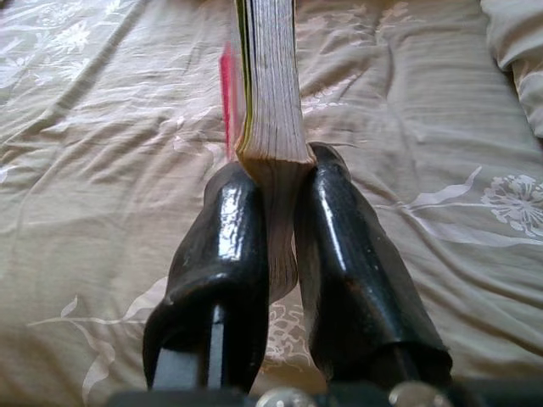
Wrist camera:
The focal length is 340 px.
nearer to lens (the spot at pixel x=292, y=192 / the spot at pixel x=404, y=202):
The spot at pixel x=292, y=192.
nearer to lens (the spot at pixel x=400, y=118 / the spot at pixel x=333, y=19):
The spot at pixel x=400, y=118.
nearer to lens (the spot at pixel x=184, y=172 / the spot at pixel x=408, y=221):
The spot at pixel x=408, y=221.
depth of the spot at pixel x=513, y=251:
26.2 cm.
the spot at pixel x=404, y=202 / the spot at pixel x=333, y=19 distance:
32.9 cm.
